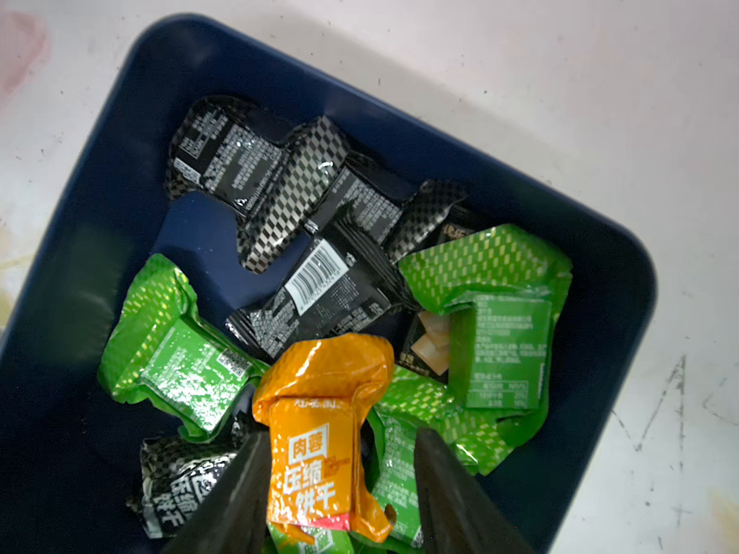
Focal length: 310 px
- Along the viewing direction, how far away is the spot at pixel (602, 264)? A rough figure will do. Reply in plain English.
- It's about 123 mm away.
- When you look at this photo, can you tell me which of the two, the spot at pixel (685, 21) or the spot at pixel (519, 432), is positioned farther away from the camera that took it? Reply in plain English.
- Looks like the spot at pixel (685, 21).
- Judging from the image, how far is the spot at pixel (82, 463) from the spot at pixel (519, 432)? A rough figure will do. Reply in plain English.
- The distance is about 197 mm.
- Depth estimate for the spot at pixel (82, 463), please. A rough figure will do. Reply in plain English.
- I'd estimate 136 mm.
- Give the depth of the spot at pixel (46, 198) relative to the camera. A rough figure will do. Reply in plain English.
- I'd say 143 mm.
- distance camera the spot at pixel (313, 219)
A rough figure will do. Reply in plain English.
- Depth: 134 mm.
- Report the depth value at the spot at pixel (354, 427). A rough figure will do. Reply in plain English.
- Depth: 118 mm.
